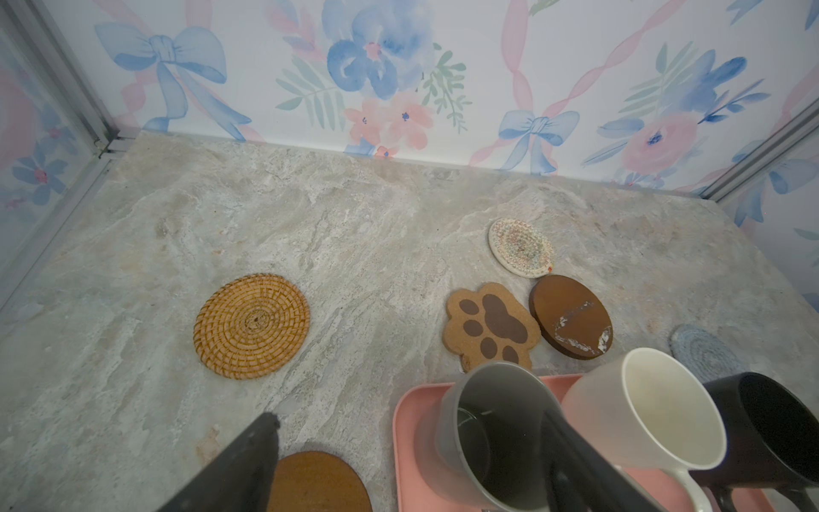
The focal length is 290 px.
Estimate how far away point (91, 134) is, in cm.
40.2
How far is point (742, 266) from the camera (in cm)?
49.5
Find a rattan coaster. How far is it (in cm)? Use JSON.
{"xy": [251, 327], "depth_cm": 28.6}
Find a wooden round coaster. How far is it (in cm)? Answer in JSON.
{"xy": [570, 313], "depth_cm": 36.3}
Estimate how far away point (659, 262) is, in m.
0.459
